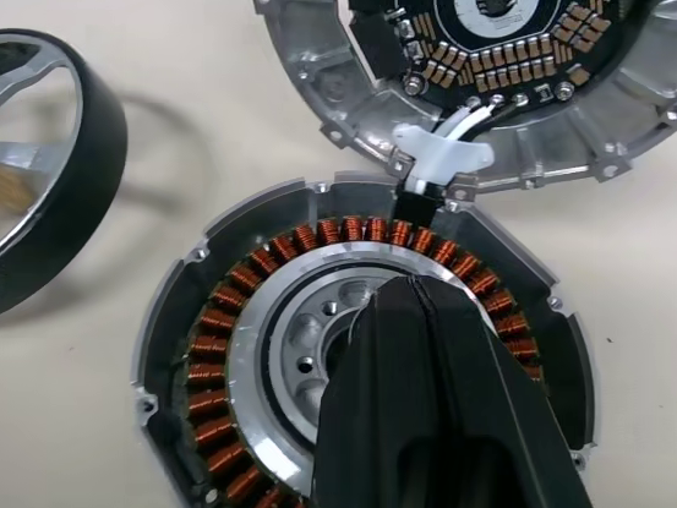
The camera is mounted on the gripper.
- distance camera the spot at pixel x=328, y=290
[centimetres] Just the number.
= 10.9
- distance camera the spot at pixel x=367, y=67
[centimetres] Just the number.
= 10.4
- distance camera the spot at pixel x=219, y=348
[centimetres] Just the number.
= 10.3
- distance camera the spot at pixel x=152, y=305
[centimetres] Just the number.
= 9.9
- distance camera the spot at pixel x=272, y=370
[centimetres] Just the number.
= 9.9
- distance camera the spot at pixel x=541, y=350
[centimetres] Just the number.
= 10.7
